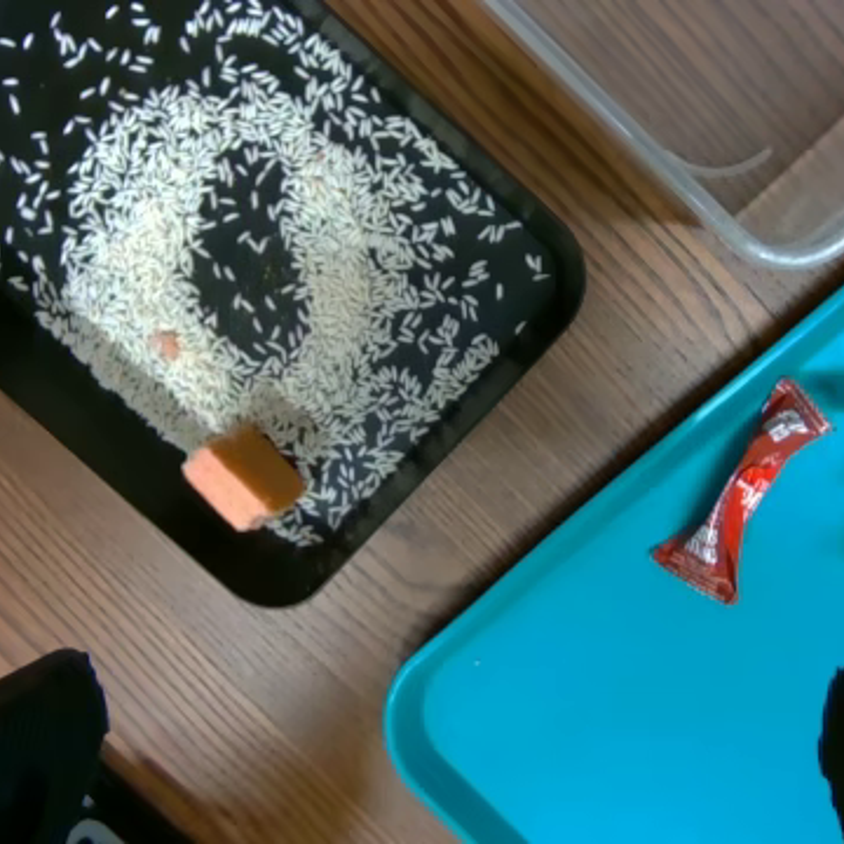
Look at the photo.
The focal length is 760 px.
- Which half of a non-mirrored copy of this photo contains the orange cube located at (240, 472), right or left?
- Left
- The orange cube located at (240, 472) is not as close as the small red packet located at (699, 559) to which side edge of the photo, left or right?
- Right
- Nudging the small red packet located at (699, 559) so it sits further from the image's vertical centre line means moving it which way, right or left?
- Right
